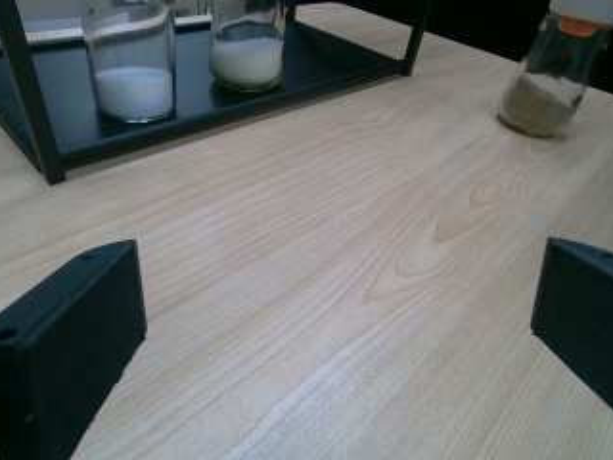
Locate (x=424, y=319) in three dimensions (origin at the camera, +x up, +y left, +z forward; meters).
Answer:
(-0.047, -0.062, 0.220)

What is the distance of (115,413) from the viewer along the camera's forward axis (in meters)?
0.15

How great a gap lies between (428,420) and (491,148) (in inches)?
12.40

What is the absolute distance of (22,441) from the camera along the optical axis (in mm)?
59

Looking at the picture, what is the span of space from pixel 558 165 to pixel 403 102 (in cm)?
17.1

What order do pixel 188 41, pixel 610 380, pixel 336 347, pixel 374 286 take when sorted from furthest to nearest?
pixel 188 41
pixel 374 286
pixel 336 347
pixel 610 380

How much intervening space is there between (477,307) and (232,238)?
5.69 inches

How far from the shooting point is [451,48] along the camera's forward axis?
71.2 cm

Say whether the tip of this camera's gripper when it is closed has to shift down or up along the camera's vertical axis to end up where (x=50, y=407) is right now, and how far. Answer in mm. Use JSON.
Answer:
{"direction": "down", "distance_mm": 20}

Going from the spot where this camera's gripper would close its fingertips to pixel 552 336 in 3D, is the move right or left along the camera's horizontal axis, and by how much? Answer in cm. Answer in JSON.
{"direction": "right", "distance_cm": 4.9}

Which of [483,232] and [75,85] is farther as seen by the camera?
[75,85]

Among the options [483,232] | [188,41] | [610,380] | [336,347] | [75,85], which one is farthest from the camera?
[188,41]

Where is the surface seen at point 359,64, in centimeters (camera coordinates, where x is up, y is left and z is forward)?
(19.8, -6.3, 49.8)

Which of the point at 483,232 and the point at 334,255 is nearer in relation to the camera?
the point at 334,255

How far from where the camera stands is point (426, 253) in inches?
10.44

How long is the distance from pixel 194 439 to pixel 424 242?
0.605 ft

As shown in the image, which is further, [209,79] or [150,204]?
[209,79]

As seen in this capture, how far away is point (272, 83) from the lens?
396 mm

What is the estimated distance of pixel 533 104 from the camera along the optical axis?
426mm

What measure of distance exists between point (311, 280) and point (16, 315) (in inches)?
6.84

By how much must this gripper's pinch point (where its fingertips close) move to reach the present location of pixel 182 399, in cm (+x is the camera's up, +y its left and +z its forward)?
(-6.1, 5.6, 5.0)

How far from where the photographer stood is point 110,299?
78 millimetres

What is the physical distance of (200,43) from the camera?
47.0cm

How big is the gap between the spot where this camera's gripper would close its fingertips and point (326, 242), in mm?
145

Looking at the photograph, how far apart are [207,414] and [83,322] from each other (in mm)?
107

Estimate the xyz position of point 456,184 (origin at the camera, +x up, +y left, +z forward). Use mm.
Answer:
(37, -123, 344)

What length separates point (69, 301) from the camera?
2.63 inches
